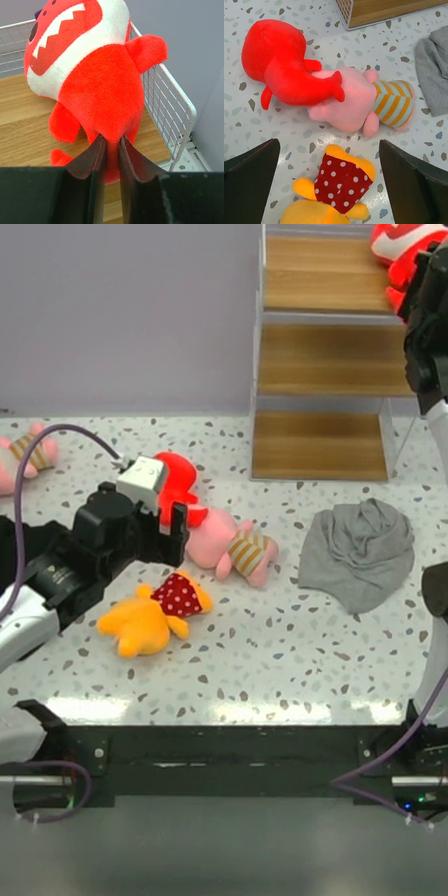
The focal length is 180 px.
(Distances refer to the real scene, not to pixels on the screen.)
The direct distance between point (198, 194) and point (127, 172) works out to 4.8 cm.
The direct distance between the red-and-white toy at pixel (95, 79) and point (196, 91) works out to 41.9 cm.
The direct distance between point (202, 142) and point (98, 88) works out to 59.3 cm.
The direct distance between point (133, 8) and point (213, 81) works out to 30.4 cm.
Out of the red-and-white toy at pixel (95, 79) and point (196, 91), the one further from the camera is point (196, 91).
Of point (213, 81) and point (202, 142), the camera is farther from point (202, 142).
The estimated depth of point (198, 194) from the camera is 3.1 cm.
The picture puts point (133, 8) at a depth of 29.4 cm.
